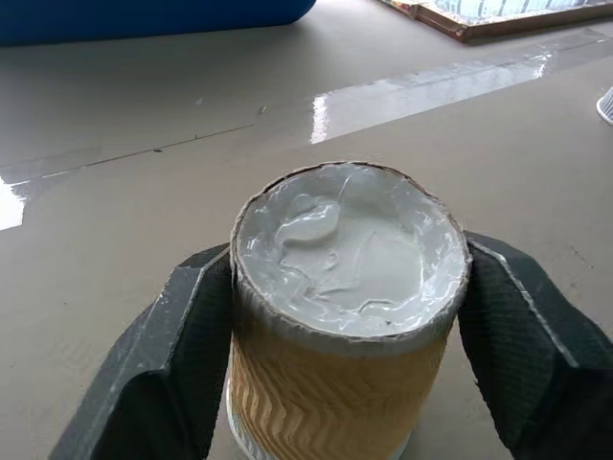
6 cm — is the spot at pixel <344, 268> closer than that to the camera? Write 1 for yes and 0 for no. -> 0
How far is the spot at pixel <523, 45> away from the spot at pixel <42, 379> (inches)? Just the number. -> 19.7
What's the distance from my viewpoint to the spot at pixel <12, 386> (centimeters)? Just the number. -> 12.1
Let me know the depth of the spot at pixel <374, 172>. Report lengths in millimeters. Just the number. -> 99
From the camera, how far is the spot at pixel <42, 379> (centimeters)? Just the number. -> 12.3
